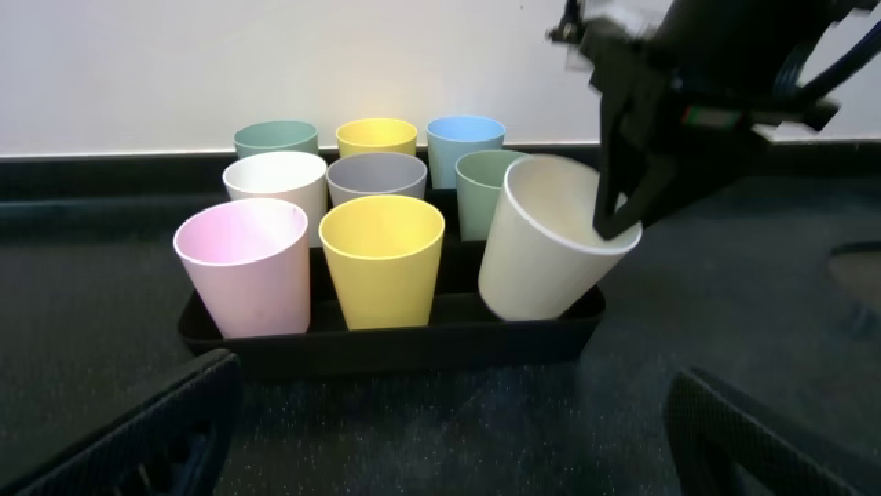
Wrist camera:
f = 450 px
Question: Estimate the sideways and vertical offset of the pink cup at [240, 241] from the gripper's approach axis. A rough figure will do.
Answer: Aligning the claw with the pink cup at [240, 241] in the gripper frame takes 14 cm to the left and 5 cm down.

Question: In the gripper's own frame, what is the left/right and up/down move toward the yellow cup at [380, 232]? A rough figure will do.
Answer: Go 5 cm to the left and 5 cm down.

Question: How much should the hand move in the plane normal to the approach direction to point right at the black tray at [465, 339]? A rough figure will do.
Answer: In the tool frame, pointing the fingers straight at the black tray at [465, 339] calls for a shift of 1 cm to the right and 9 cm down.

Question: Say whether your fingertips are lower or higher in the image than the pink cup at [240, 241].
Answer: The fingertips are lower in the image.

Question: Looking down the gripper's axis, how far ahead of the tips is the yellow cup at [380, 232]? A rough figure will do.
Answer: Roughly 20 cm ahead of the tips.

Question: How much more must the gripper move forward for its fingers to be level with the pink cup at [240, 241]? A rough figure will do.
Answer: Approx. 18 cm.

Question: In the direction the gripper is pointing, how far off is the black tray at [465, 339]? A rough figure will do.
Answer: That'd be 15 cm.

